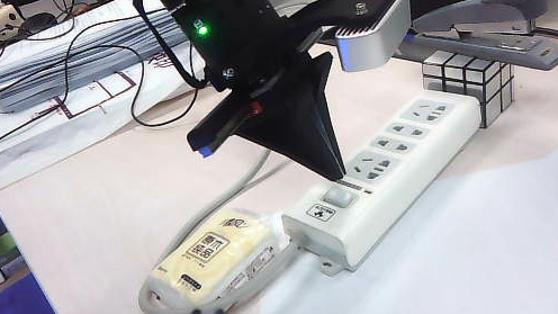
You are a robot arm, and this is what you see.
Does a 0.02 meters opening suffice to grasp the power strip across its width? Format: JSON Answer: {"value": false}
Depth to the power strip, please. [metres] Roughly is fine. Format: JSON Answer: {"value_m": 0.34}
